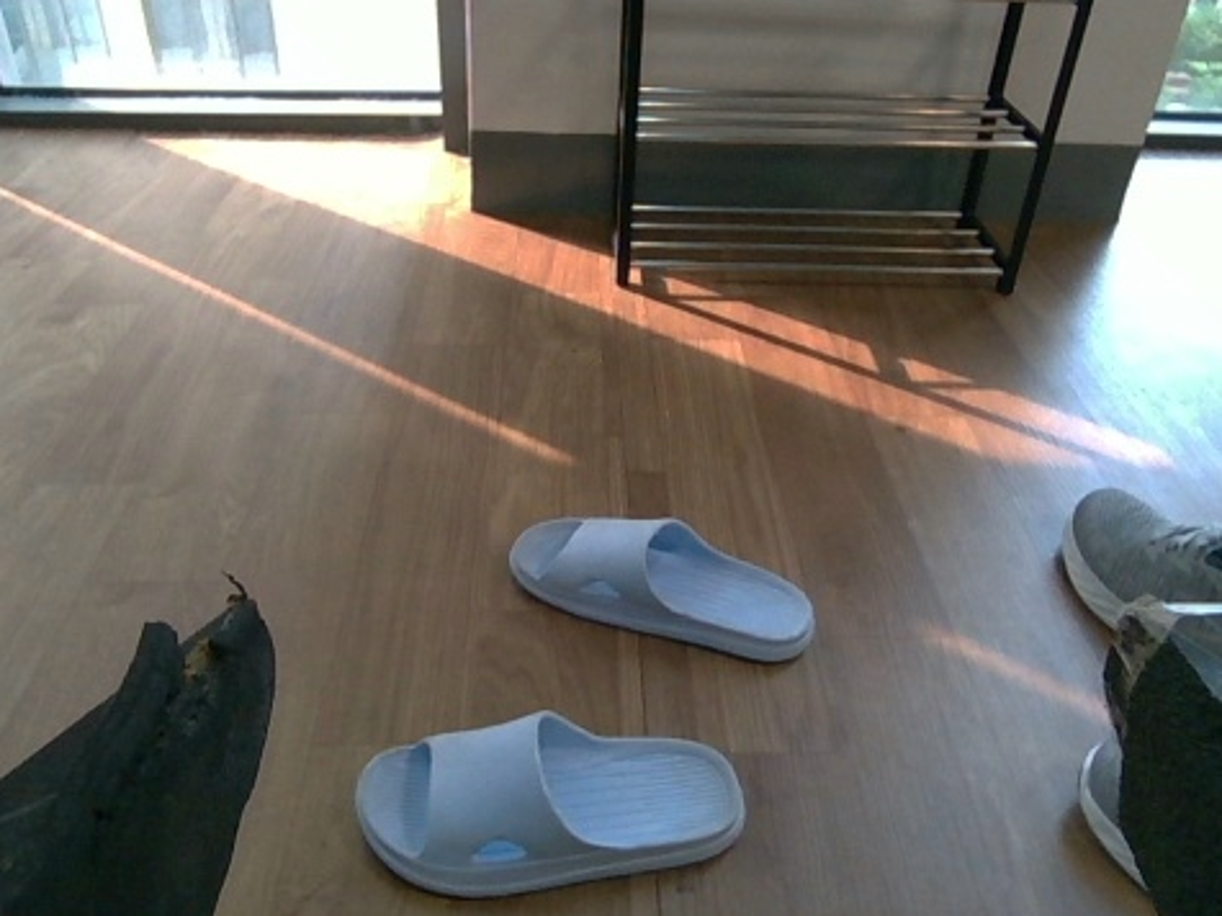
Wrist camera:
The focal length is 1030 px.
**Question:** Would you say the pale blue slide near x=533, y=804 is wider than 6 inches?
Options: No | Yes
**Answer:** No

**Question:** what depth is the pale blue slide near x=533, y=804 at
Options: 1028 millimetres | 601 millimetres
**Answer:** 601 millimetres

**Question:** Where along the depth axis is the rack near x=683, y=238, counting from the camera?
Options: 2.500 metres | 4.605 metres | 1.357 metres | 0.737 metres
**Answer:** 1.357 metres

